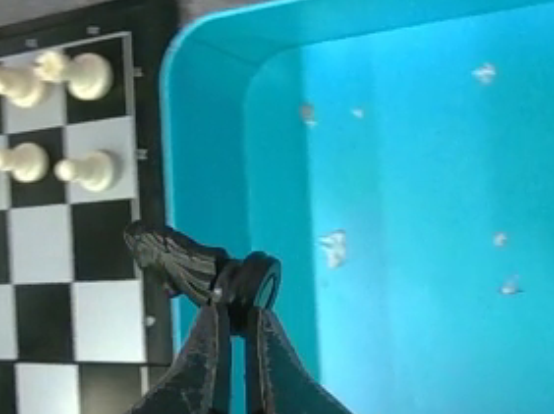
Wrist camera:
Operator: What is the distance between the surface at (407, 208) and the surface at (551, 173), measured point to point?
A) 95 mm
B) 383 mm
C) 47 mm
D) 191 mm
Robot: C
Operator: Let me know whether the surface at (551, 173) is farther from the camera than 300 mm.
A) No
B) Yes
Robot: A
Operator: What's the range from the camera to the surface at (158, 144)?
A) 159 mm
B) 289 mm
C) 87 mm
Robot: B
